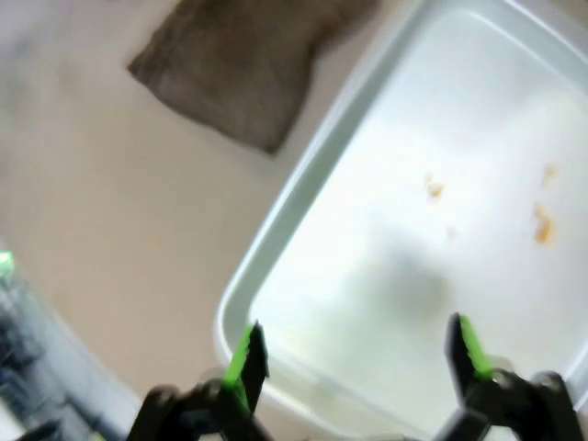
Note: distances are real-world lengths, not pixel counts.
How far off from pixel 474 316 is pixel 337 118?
166 mm

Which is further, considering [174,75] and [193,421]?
[174,75]

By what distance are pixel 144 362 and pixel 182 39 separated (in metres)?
0.293

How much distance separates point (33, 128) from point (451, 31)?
0.448 metres

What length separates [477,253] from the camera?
20.6 cm

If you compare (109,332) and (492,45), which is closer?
(492,45)

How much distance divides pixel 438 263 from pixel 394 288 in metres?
0.035

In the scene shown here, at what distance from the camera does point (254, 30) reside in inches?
8.76

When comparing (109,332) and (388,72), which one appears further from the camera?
(109,332)

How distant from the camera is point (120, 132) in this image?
0.272 meters

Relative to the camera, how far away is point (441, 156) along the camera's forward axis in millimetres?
209

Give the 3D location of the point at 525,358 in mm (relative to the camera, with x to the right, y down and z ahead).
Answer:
(179, 97, 197)

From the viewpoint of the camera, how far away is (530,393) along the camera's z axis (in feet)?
0.224

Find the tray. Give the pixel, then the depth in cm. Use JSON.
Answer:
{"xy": [303, 194], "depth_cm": 22.7}

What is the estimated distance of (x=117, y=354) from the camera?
29.5 cm

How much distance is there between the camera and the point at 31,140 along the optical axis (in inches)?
12.32

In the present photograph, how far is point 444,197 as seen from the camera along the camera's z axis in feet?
0.688

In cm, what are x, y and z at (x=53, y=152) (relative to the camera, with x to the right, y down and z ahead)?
(-26.0, -8.6, 30.1)
